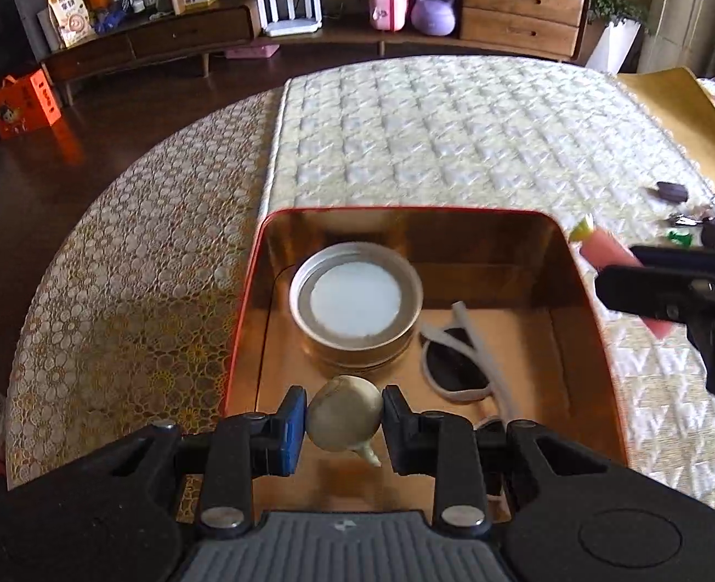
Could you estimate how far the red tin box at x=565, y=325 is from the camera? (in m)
0.224 m.
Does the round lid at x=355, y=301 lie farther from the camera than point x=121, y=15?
nope
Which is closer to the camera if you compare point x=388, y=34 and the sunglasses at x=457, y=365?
That's the sunglasses at x=457, y=365.
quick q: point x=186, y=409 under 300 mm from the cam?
yep
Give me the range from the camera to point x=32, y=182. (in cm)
Depth: 126.1 cm.
